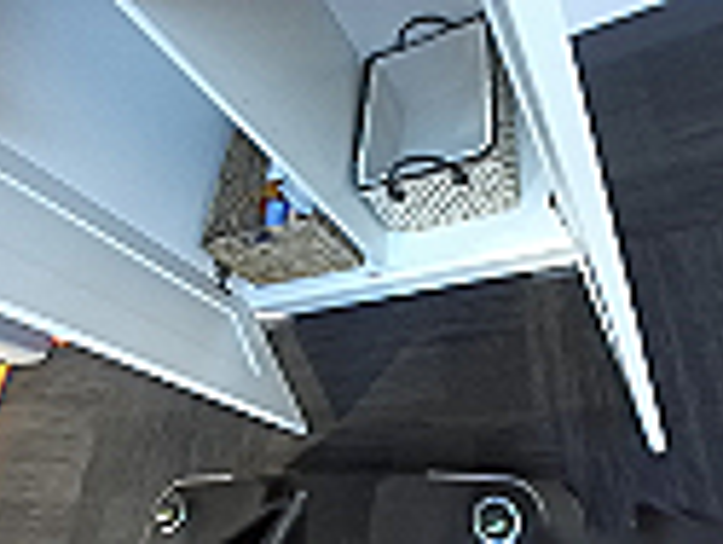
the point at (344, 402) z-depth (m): 1.1
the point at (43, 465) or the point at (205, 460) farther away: point at (43, 465)
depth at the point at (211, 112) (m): 1.3
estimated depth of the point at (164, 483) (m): 1.2
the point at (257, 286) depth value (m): 1.2
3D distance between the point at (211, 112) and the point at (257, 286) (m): 0.5
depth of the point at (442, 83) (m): 1.2
